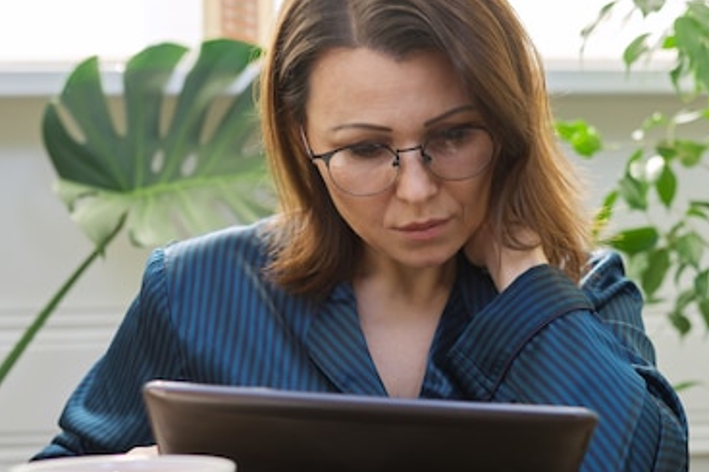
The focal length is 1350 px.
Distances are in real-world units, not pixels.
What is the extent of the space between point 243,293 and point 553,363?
361 mm

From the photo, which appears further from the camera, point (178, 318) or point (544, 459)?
point (178, 318)

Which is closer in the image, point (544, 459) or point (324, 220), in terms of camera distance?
point (544, 459)

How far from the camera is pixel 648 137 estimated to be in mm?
2385

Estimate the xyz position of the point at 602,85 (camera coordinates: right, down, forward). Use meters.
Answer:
(0.43, -0.26, 2.34)

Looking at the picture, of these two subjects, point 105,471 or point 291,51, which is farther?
point 291,51

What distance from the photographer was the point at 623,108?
240 cm

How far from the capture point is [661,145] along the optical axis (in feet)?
6.75

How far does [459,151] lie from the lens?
4.35ft

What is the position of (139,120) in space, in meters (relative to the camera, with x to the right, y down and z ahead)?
(-0.34, -0.18, 2.16)

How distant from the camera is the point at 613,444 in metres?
1.19

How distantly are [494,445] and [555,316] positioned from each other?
444mm

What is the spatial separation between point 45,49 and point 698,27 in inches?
45.2

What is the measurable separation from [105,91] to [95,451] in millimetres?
1057

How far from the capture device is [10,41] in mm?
2384

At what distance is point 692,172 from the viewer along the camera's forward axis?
7.77 ft

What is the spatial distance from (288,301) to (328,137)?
18 centimetres

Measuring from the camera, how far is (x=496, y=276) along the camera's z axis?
1364mm

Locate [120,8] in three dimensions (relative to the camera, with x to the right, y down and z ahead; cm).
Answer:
(-41, -40, 241)

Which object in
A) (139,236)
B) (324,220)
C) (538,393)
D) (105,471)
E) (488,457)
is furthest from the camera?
(139,236)

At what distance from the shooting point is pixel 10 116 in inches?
91.4

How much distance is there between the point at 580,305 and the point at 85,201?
1082 millimetres

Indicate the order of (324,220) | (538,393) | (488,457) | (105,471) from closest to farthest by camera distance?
1. (105,471)
2. (488,457)
3. (538,393)
4. (324,220)
